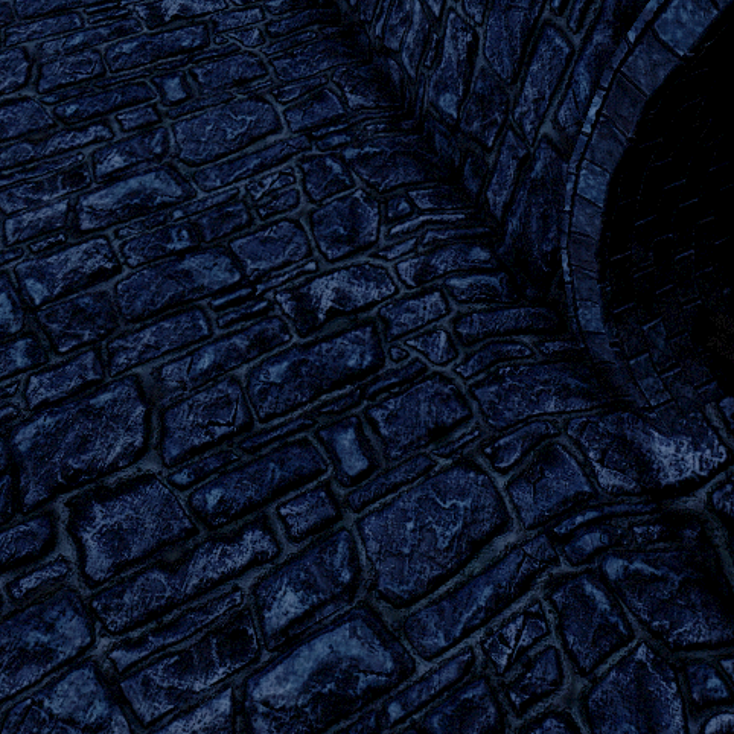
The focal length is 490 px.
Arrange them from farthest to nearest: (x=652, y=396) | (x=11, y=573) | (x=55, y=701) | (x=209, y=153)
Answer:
(x=209, y=153) > (x=652, y=396) > (x=11, y=573) > (x=55, y=701)

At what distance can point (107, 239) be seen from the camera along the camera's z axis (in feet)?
11.6

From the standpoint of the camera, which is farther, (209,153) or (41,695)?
(209,153)

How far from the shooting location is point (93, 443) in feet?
9.84

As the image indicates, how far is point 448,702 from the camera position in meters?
2.64

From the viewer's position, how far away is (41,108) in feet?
13.0

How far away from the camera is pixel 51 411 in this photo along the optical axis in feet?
10.0

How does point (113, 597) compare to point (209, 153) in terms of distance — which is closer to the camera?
point (113, 597)

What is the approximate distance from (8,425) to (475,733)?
126 inches

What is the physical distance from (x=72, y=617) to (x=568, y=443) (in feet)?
10.0

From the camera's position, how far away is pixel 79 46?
4254mm

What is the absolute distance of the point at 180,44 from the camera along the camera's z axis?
4.33m

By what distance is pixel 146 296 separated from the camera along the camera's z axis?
11.1ft

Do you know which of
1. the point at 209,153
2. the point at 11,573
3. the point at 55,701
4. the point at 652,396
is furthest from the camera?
the point at 209,153

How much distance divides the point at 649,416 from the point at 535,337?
0.85 meters

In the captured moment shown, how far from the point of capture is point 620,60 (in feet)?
7.17

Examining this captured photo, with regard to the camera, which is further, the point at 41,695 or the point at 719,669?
the point at 719,669

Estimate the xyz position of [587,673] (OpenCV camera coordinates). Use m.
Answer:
(1.18, 1.64, 2.73)

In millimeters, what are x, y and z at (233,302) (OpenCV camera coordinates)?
(-941, -464, 3408)

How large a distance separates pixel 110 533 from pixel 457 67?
3827 mm

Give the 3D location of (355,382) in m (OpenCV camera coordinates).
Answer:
(-0.08, 0.10, 3.25)

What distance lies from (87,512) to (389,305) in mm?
2286

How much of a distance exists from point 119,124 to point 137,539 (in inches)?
130
